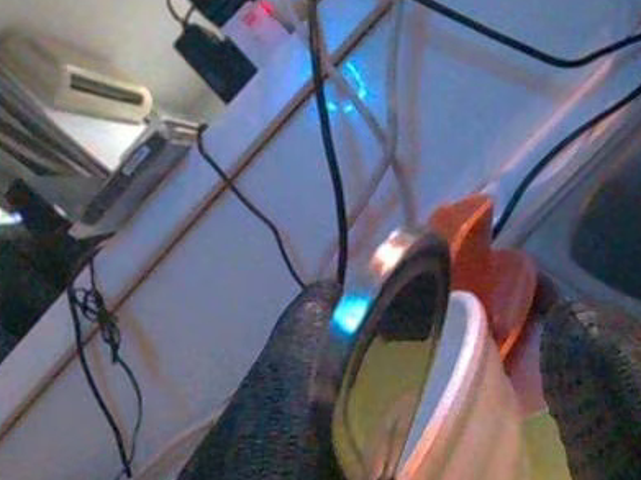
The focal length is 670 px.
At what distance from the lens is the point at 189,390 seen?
58.4 centimetres

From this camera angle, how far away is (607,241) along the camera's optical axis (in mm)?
414

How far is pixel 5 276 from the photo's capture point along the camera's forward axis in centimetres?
64.6

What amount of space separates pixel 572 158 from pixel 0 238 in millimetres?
508

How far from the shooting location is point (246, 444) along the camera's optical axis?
2.61 inches

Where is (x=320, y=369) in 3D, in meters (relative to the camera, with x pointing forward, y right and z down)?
(0.071, 0.000, 0.014)

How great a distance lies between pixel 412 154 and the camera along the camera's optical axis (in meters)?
0.547

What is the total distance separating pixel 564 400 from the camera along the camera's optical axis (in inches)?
3.36

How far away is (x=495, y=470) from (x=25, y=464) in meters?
0.591

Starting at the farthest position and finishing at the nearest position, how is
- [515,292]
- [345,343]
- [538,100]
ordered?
1. [538,100]
2. [515,292]
3. [345,343]

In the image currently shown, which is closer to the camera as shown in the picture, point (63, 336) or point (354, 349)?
point (354, 349)

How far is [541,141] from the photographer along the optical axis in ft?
1.737

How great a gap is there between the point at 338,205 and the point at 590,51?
242 mm

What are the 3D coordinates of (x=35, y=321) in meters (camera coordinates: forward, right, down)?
(0.649, -0.262, 0.078)

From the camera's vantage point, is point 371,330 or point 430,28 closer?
point 371,330

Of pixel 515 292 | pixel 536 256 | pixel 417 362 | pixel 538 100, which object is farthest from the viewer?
pixel 538 100

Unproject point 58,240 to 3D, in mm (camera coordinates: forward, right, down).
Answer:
(626, -232, 1)

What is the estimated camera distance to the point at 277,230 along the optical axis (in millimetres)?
557

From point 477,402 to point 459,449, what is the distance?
12 mm

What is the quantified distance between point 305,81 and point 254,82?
4.0 cm

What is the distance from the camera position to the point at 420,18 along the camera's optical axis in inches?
21.21

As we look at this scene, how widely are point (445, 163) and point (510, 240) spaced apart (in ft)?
0.310
